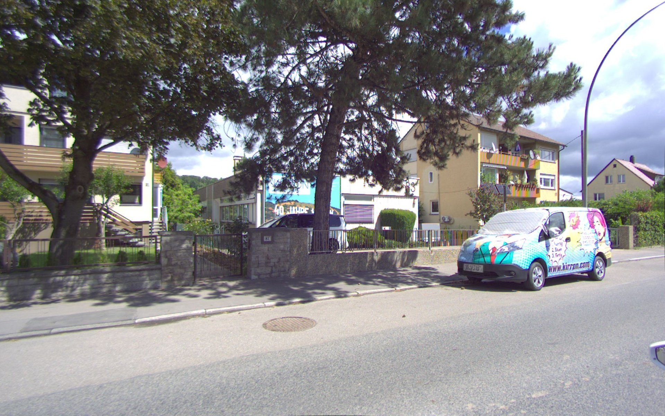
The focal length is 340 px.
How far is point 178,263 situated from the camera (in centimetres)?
728

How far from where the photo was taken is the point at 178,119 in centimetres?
832

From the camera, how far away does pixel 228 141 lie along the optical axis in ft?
32.9

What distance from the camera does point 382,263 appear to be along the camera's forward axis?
32.9ft

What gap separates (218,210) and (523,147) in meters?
31.4

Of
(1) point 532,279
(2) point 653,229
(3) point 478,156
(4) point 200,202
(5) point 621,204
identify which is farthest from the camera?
(4) point 200,202

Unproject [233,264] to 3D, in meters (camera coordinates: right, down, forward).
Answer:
(-2.91, 1.49, 9.81)

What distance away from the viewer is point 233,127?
959 cm

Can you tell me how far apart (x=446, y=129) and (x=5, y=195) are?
58.6 feet

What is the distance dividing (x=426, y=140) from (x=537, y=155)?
30.2m

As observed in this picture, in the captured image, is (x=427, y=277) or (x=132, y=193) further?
(x=132, y=193)

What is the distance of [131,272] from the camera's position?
6.90 meters

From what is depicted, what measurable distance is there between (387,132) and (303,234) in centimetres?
497

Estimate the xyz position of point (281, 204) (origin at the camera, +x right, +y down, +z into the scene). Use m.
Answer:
(-3.14, -0.35, 20.03)

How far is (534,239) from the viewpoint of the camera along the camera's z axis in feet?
24.9

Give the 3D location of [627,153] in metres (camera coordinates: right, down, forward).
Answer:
(51.08, -9.52, 59.60)

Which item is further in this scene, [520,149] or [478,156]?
[520,149]

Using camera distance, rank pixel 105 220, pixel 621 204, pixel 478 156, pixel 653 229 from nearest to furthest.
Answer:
pixel 105 220, pixel 653 229, pixel 621 204, pixel 478 156

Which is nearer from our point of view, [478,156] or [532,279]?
[532,279]

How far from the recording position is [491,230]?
8.29 metres

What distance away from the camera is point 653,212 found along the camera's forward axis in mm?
20335

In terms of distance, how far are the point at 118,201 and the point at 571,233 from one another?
68.2ft

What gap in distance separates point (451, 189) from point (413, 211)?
9.93 metres
